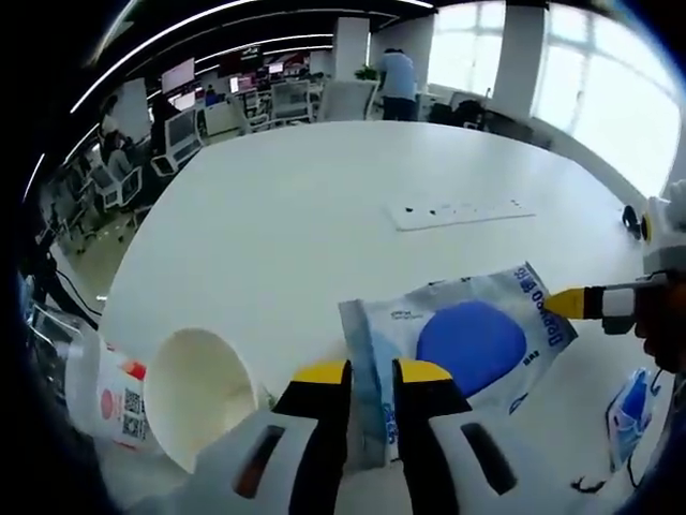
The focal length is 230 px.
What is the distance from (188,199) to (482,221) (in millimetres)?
512

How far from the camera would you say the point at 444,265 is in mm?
233

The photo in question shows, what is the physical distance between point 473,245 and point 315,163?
31.5 cm

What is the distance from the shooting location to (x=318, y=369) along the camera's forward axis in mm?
94

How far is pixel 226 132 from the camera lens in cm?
309.5

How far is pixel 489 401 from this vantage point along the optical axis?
13.1 centimetres

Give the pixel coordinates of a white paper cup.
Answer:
[198,394]

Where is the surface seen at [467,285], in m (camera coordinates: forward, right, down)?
(0.196, 0.097, 0.020)

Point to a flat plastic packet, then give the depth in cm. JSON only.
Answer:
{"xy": [461, 343], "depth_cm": 15.6}

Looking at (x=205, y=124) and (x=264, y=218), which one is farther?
(x=205, y=124)

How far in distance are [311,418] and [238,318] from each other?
15.1cm

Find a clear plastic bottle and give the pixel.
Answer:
[102,388]

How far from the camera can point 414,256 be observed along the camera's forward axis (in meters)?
0.24

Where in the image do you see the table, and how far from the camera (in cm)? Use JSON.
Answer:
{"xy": [311, 215], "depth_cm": 28.2}

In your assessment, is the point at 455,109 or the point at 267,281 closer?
the point at 267,281

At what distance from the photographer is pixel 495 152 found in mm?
571

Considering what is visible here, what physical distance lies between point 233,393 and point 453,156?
0.59m

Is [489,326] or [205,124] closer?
[489,326]

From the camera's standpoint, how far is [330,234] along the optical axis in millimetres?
258

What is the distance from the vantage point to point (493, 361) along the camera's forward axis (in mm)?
147

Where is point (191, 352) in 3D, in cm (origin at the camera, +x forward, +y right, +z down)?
(8.7, -9.2, 4.7)
